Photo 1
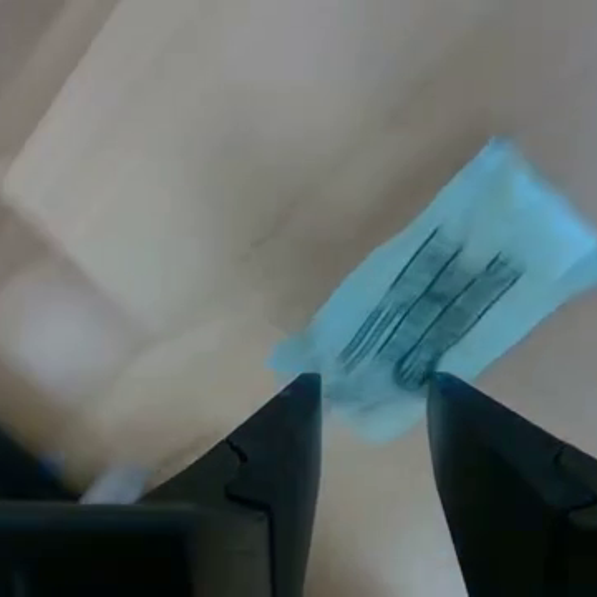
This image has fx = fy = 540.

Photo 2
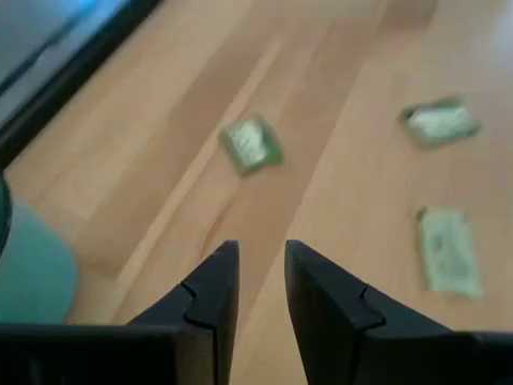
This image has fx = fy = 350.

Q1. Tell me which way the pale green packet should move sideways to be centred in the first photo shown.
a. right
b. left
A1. b.

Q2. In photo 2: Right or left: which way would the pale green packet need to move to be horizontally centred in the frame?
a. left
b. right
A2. a.

